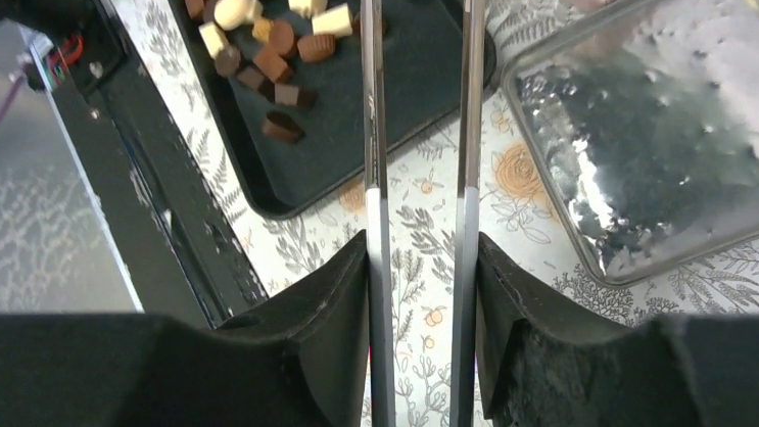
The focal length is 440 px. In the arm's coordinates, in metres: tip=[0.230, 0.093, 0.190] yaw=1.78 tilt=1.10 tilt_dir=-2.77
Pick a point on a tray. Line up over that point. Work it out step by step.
Tray: pixel (680, 98)
Spot straight below the gripper: (422, 242)
Error right in the image: about 0.126 m
Error up in the image: about 0.108 m
Image right, in the arm's axes = (cos(yaw), sin(yaw)) = (cos(1.78), sin(1.78)) = (-0.208, 0.978)
Image up, in the arm's axes = (-sin(yaw), cos(yaw)) = (-0.978, -0.208)
Move = error right * image right + error up * image up = 0.126 * (-0.208, 0.978) + 0.108 * (-0.978, -0.208) = (-0.132, 0.101) m
Target = tip + move = (0.230, 0.093) + (-0.132, 0.101) = (0.098, 0.194) m
Length of the move = sqrt((-0.132)^2 + 0.101^2) = 0.166 m
Lined up before the move (within 0.02 m)? 0.166 >= 0.02, so no
